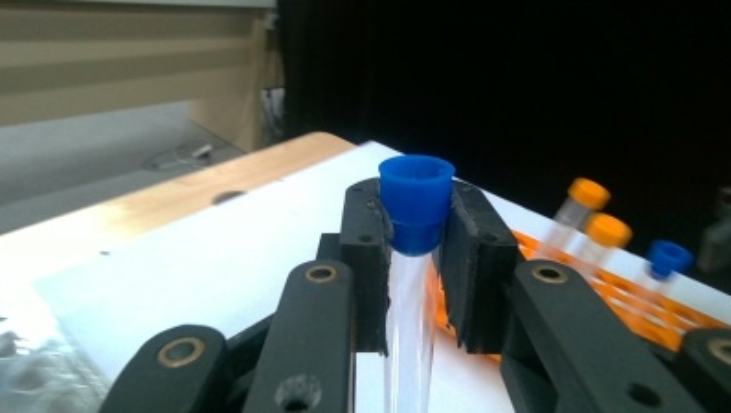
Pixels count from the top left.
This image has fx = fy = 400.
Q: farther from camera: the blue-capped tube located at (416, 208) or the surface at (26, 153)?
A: Farther: the surface at (26, 153)
